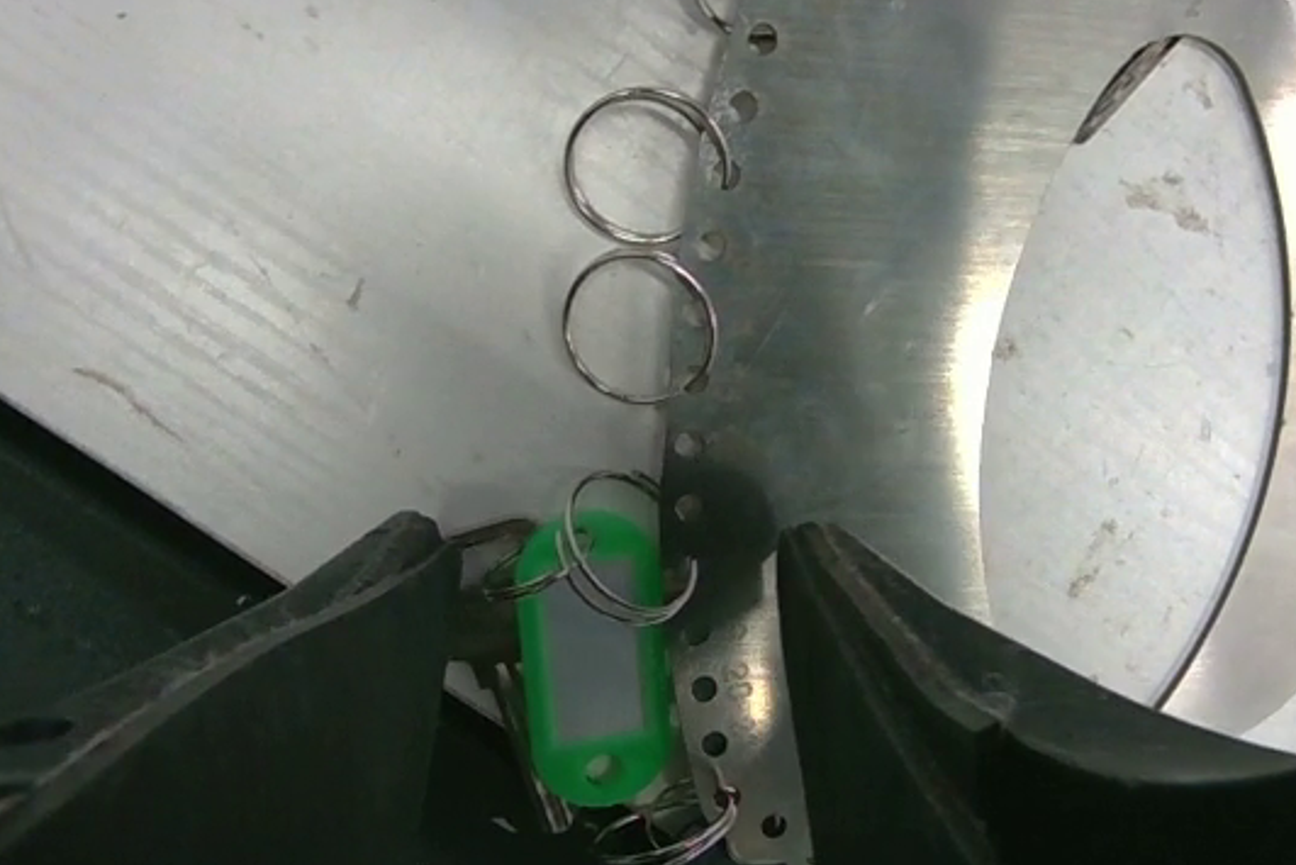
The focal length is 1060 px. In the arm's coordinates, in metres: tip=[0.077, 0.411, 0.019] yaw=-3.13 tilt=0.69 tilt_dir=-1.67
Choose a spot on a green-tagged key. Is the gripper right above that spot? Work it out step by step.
Green-tagged key: pixel (593, 661)
Where the gripper would land: (605, 509)
Offset right in the image ≈ -0.002 m
Offset up in the image ≈ -0.024 m
Image right, in the arm's axes = (cos(yaw), sin(yaw)) = (cos(-3.13), sin(-3.13)) = (-1.000, -0.012)
Image up, in the arm's axes = (-sin(yaw), cos(yaw)) = (0.012, -1.000)
Move = offset right * image right + offset up * image up = -0.002 * (-1.000, -0.012) + (-0.024) * (0.012, -1.000) = (0.002, 0.024) m
Goal = tip + move = (0.077, 0.411) + (0.002, 0.024) = (0.079, 0.435) m
Length of the move = sqrt(0.002^2 + 0.024^2) = 0.024 m
Lined up (within 0.02 m)? 0.024 >= 0.02, so no
